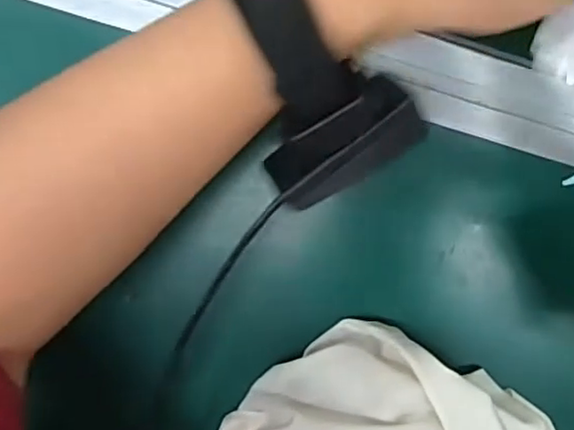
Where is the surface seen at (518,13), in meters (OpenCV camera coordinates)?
(0.087, -0.075, 0.224)

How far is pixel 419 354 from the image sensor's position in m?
0.282

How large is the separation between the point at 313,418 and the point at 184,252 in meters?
0.105

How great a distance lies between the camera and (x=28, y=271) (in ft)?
0.851

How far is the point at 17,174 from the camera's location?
0.250 meters

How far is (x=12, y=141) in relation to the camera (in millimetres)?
250

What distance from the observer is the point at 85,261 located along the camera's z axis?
274mm

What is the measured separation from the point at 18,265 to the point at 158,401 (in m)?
0.121

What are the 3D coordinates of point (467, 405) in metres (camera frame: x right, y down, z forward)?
(0.084, 0.089, 0.272)

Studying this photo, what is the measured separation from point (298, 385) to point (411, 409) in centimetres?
5.7

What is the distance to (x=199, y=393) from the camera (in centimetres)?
34.1

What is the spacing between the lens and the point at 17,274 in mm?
257

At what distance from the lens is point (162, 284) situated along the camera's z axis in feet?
1.079

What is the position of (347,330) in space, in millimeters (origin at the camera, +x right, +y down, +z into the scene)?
(33, 59, 315)

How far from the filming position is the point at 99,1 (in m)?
0.326
